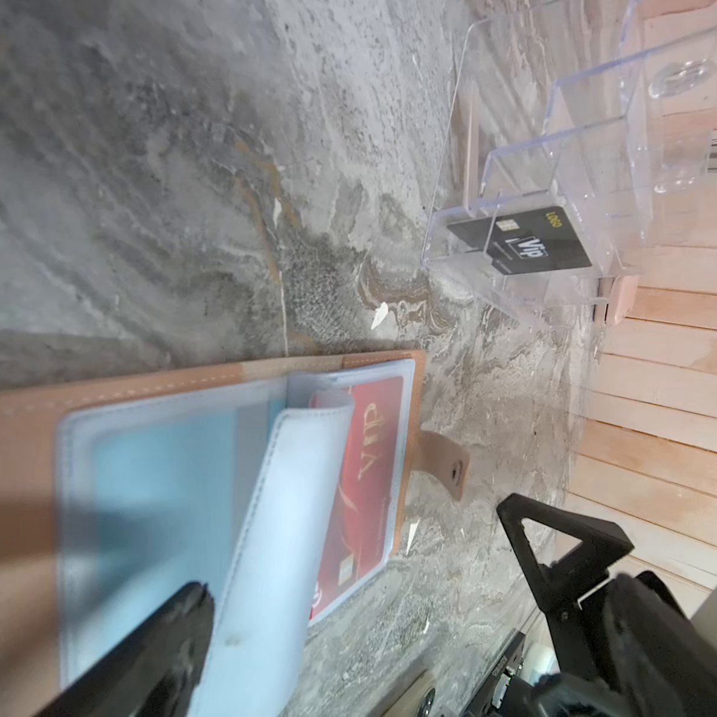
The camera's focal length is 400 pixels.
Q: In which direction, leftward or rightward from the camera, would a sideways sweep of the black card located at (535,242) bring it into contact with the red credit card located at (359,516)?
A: leftward
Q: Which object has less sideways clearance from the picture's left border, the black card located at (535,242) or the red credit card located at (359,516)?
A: the red credit card
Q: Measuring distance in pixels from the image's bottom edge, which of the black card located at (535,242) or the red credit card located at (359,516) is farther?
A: the black card
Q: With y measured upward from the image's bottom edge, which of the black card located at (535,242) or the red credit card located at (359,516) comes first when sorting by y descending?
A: the black card
